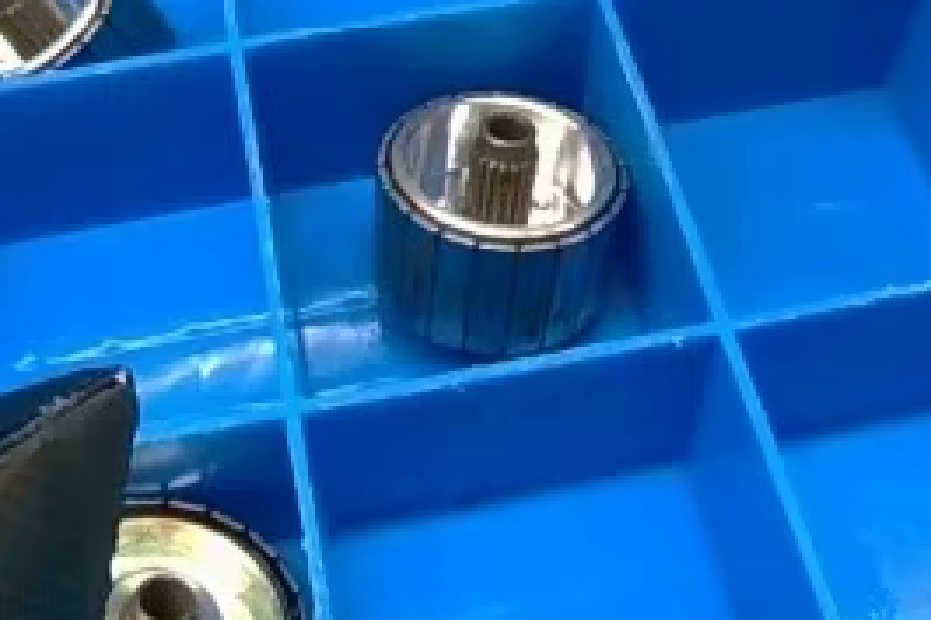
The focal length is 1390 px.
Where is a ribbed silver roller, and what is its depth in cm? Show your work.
Pixel: (498, 187)
Opposite edges: (376, 225), (617, 225)
Apparent size = 617 - 376 = 241 px
Actual size: about 3.2 cm
Depth = focal length * actual size / apparent size = 1390 * 3.2 / 241 = 18.5 cm
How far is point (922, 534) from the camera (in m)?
0.182
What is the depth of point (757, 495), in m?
0.161
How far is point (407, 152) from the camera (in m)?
0.188
